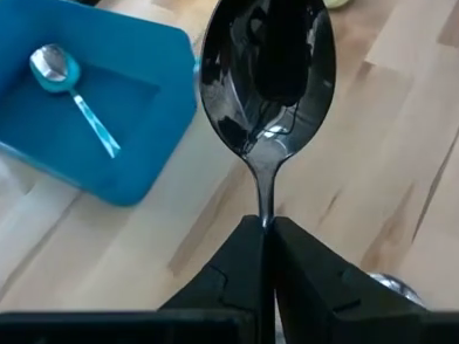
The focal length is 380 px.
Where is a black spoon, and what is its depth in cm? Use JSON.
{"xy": [267, 52], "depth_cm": 10.4}
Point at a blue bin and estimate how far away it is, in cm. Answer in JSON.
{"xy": [108, 81], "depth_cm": 33.8}
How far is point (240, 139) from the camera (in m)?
0.11
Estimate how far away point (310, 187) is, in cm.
26.7
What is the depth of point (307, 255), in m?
0.08
